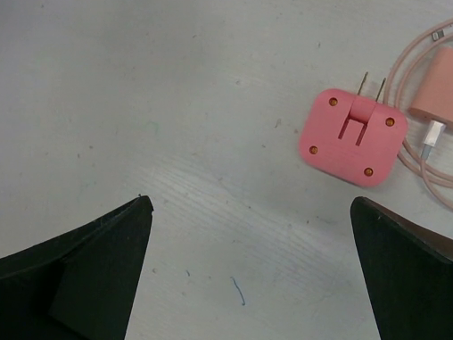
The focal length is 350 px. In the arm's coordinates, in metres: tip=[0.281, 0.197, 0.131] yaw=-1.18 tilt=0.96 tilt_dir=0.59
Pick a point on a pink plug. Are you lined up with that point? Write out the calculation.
Pink plug: pixel (352, 136)
Going straight down, the gripper lands at: (295, 196)
Offset right in the picture ≈ 0.042 m
Offset up in the picture ≈ 0.042 m
Picture right, in the arm's axes = (cos(yaw), sin(yaw)) = (cos(-1.18), sin(-1.18)) = (0.381, -0.925)
Picture up, in the arm's axes = (-sin(yaw), cos(yaw)) = (0.925, 0.381)
Move = offset right × picture right + offset up × picture up = 0.042 × (0.381, -0.925) + 0.042 × (0.925, 0.381) = (0.055, -0.023) m
New position = tip + move = (0.281, 0.197) + (0.055, -0.023) = (0.336, 0.174) m
Length of the move = √(0.055² + (-0.023)²) = 0.060 m
Lined up (within 0.02 m)? 0.060 ≥ 0.02, so no
